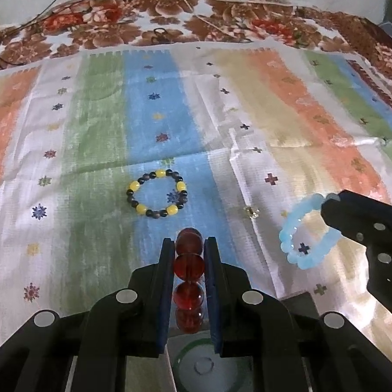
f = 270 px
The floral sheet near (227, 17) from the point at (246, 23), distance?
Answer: 6.4 centimetres
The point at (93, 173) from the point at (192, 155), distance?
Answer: 14.9 centimetres
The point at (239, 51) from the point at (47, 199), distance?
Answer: 59.8 centimetres
